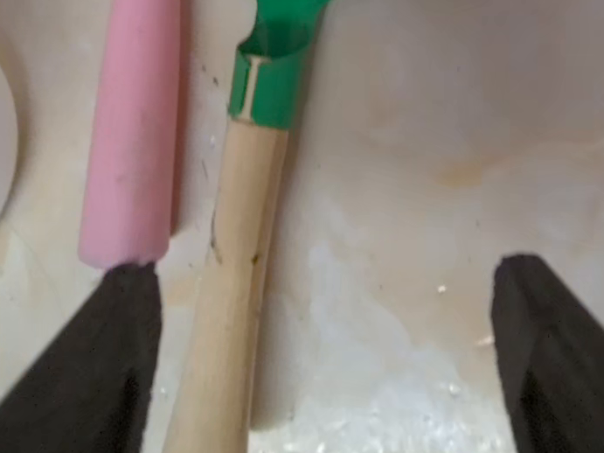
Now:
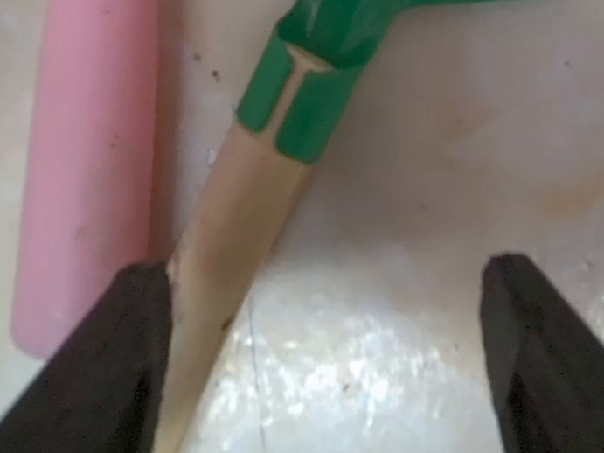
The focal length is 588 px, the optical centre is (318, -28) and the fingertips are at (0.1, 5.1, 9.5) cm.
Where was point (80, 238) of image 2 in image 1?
[121, 184]
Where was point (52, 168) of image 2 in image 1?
[102, 140]
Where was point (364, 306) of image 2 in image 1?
[314, 253]
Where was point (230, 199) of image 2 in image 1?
[228, 167]
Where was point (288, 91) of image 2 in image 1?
[251, 81]
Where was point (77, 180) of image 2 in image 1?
[117, 147]
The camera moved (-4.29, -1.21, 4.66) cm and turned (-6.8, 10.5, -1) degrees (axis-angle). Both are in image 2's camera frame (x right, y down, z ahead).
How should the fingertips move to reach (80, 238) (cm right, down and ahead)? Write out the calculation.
Same point in image 1: (121, 184)
Lens distortion: small
Corrected for the turn = (121, 184) rotated by (6.8, -10.5, 1) degrees = (-2, 117)
Parallax in y = 117 - 238 = -121 px
Pixels from centre = 117 - (-28) = 145 px
Depth = (focal length · move down - pixels from centre · move ahead) / parallax = (588 · (-1.21) - 145 · 4.66) / (-121) = (-711.48 - 675.7) / (-121) = -1387.18 / (-121) = 11.5 cm
Right of the camera ≈ -4.7 cm
Down from the camera ≈ 4.9 cm
From the fingertips = (right, down, depth) - fingertips = (-4.7, 4.9, 11.5) - (0.1, 5.1, 9.5) = (-4.8, -0.2, 2.0) cm
Between the fingers? no
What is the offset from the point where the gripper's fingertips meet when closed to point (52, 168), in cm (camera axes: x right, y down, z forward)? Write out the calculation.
Same point in image 1: (102, 140)
Lens distortion: small
Corrected for the turn = (102, 140) rotated by (6.8, -10.5, 1) degrees = (-25, 73)
Parallax in y = 73 - 168 = -95 px
Pixels from centre = 73 - (-28) = 101 px
Depth = (focal length · move down - pixels from centre · move ahead) / parallax = (588 · (-1.21) - 101 · 4.66) / (-95) = (-711.48 - 470.66) / (-95) = -1182.14 / (-95) = 12.4 cm
Right of the camera ≈ -5.6 cm
Down from the camera ≈ 3.9 cm
From the fingertips = (right, down, depth) - fingertips = (-5.6, 3.9, 12.4) - (0.1, 5.1, 9.5) = (-5.7, -1.2, 2.9) cm
Between the fingers? no
